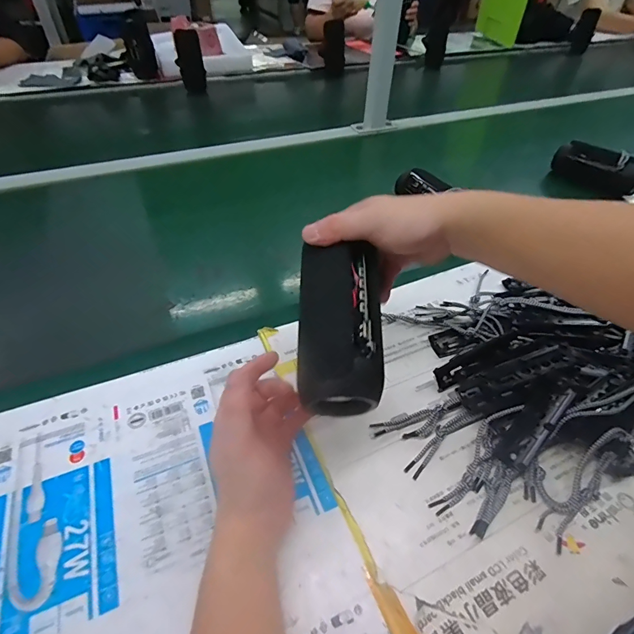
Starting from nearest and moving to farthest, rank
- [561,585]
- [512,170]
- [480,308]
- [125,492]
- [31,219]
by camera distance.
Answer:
[561,585] < [125,492] < [480,308] < [31,219] < [512,170]

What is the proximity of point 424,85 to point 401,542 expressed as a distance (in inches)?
58.14

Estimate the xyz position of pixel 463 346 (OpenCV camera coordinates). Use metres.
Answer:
(0.172, 0.034, 0.448)

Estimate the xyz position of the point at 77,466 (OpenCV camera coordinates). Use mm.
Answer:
(-222, 138, 354)

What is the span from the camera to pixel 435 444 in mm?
366

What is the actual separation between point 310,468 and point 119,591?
0.565 ft

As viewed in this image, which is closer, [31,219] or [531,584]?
[531,584]

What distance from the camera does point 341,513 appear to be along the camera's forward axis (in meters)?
0.328

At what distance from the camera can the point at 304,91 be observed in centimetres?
133.9

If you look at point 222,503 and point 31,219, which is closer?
point 222,503

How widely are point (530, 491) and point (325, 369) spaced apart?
0.219 metres

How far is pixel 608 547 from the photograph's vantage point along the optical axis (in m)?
0.310

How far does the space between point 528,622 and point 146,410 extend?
0.370m

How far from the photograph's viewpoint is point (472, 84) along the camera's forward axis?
1.623 m

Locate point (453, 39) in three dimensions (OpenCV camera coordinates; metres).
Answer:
(0.618, -1.258, 1.734)

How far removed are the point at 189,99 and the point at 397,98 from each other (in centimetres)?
73.7

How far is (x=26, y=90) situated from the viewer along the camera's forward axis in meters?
1.128

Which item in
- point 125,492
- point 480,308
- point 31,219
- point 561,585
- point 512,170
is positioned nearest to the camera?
point 561,585

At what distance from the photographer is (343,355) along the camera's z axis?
0.306 metres

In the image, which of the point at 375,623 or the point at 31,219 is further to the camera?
the point at 31,219

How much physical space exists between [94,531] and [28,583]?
0.051 metres

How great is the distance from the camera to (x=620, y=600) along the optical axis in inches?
11.18

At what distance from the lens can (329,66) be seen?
129.2cm
